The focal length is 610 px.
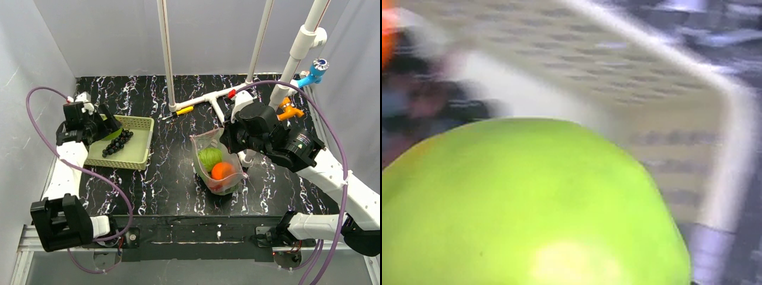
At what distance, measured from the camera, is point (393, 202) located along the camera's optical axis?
11.0 cm

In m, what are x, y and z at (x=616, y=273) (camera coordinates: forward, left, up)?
(0.107, -0.008, -0.023)

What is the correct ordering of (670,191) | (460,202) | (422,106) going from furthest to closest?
(670,191)
(422,106)
(460,202)

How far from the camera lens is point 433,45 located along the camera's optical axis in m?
0.295

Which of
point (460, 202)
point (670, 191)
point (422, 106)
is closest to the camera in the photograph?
point (460, 202)

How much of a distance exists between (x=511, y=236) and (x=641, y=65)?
18.8 centimetres

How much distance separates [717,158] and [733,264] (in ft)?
0.472

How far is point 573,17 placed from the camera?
10.08 inches

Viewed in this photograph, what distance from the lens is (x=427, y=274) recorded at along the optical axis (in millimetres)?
99

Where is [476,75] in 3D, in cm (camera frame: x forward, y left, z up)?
(30.7, 4.8, 3.3)

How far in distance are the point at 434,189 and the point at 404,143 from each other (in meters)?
0.162

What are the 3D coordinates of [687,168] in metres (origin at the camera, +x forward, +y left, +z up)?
(0.292, -0.053, -0.013)

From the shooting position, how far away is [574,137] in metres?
0.126

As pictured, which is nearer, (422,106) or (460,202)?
(460,202)

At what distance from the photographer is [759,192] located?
0.414m

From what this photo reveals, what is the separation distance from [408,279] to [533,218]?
2.4cm

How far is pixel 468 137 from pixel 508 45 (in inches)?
7.05

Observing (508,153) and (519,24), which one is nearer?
(508,153)

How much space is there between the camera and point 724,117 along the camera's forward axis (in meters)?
0.285

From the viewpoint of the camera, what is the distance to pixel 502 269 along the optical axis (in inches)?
3.91

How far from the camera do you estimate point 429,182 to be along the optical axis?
11.0cm

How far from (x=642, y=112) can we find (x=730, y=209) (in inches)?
4.60
